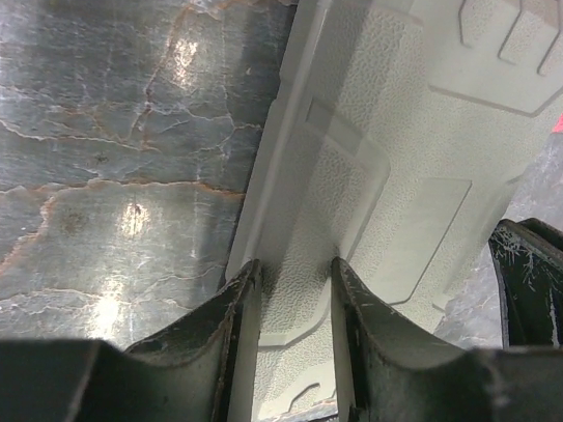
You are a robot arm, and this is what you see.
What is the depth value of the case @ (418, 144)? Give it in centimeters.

12.8 cm

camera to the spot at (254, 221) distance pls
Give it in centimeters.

14.2 cm

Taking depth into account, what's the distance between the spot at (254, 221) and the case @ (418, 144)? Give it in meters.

0.060 m

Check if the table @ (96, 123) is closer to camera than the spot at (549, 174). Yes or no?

yes

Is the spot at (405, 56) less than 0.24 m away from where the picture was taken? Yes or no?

yes

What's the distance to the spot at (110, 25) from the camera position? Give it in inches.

4.6 in

